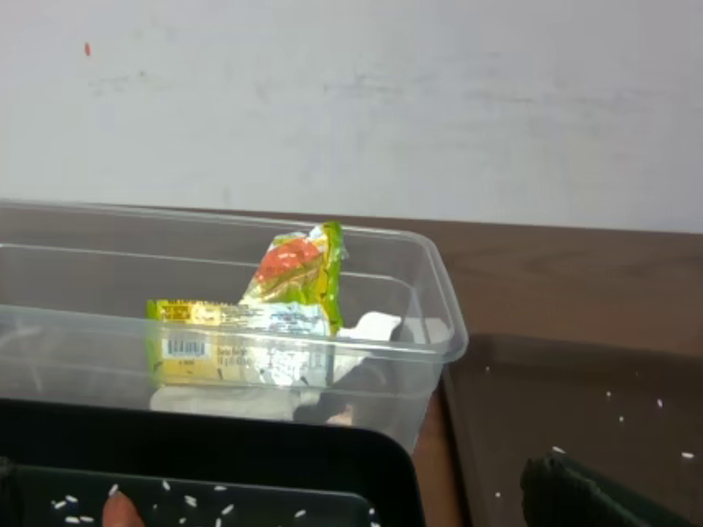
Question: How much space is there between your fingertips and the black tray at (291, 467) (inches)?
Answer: 8

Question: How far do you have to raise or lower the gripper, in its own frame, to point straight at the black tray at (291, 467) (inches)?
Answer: down 5

